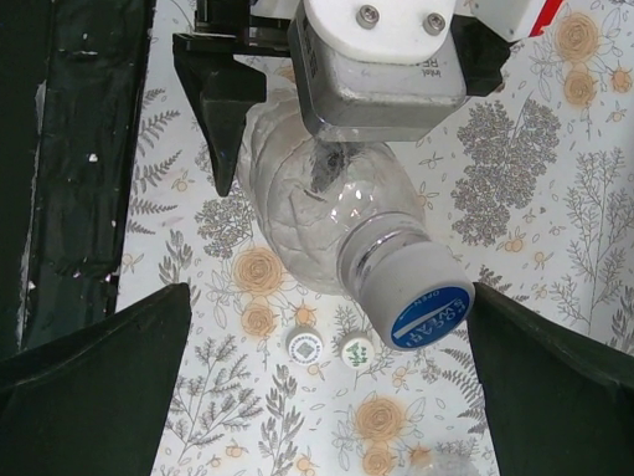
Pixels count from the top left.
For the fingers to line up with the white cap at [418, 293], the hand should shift 2.4 cm right.
